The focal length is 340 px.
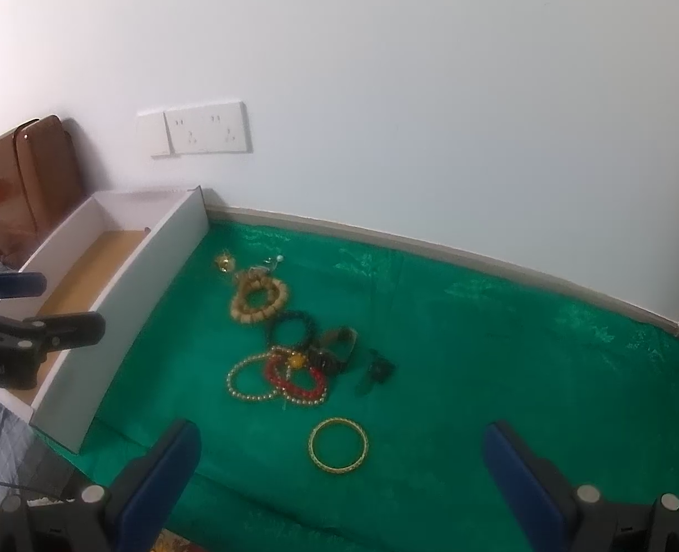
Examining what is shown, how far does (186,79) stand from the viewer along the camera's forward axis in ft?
1.533

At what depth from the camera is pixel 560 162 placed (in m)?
0.390

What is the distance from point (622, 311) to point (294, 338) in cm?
57.9

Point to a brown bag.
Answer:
(27, 180)

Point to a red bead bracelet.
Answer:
[295, 377]

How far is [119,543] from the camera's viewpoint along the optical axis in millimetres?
48

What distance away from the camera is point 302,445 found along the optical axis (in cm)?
35.0

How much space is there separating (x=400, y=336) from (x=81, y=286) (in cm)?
60.6

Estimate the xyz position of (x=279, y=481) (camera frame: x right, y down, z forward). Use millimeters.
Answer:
(-66, 219, 317)

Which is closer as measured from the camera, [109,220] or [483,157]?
[483,157]

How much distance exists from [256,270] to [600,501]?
1.747 feet

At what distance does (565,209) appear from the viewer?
0.428m

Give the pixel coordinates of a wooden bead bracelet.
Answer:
[260,298]

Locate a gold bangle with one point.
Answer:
(338, 445)

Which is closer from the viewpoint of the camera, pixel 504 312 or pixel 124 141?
pixel 504 312

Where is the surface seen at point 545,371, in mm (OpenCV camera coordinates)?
(300, 130, 416)

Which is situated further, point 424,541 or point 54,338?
point 424,541

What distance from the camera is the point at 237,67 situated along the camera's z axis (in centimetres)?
43.9

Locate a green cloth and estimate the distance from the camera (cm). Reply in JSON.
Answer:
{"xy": [513, 369], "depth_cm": 42.2}

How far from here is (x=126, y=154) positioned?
603 mm

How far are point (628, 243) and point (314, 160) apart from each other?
0.531 m

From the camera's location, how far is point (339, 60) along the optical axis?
40.2 cm

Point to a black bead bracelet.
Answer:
[292,328]
